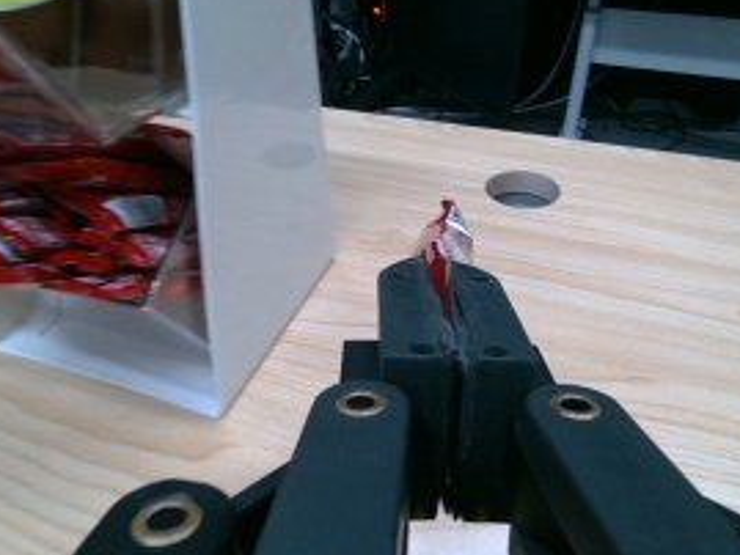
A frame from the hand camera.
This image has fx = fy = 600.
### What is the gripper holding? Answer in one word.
Packet

### So how far away from us is the white dispenser @ (257, 155) in this picture in cm?
25.0cm

### distance camera the point at (658, 37)
Measure in cm.
159.2cm

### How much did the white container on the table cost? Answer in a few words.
Can't tell from the photo

### Need depth of the point at (705, 190) from the camera. Measure in cm.
39.3cm

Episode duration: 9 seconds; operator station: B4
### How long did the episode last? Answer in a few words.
9 seconds

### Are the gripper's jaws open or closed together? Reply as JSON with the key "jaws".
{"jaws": "closed"}

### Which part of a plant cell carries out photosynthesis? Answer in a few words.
The chloroplast

